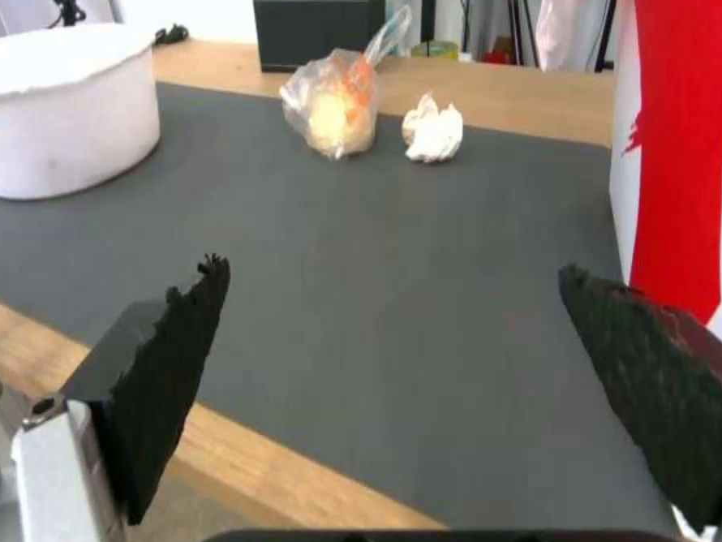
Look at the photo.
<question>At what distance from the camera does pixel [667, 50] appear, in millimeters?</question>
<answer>174 millimeters</answer>
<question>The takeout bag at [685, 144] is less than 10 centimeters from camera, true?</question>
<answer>no</answer>
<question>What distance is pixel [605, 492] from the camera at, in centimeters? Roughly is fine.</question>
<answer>20 centimeters</answer>
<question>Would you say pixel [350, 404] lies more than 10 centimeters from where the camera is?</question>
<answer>yes</answer>
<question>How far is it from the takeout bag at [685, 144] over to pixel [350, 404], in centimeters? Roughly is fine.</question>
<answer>19 centimeters</answer>
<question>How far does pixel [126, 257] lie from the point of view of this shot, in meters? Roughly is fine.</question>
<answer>0.34 meters</answer>
